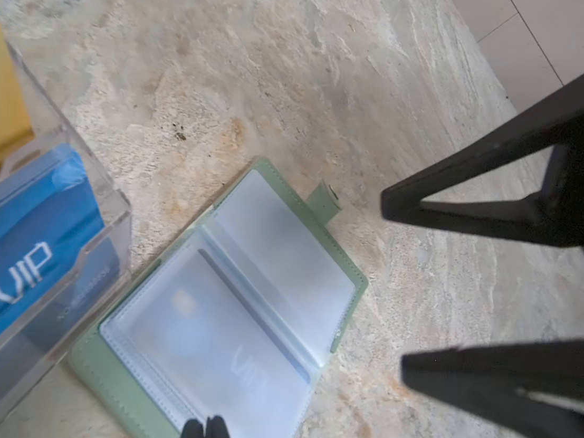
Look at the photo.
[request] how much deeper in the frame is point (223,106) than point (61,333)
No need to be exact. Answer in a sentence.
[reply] Relative to point (61,333), point (223,106) is further back by 11 cm.
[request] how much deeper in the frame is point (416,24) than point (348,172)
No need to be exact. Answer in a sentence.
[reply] Relative to point (348,172), point (416,24) is further back by 22 cm.
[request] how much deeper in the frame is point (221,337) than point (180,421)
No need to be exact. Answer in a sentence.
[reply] Relative to point (180,421), point (221,337) is further back by 2 cm.
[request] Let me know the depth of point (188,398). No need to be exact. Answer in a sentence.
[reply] From the viewpoint of this photo, point (188,398) is 14 cm away.
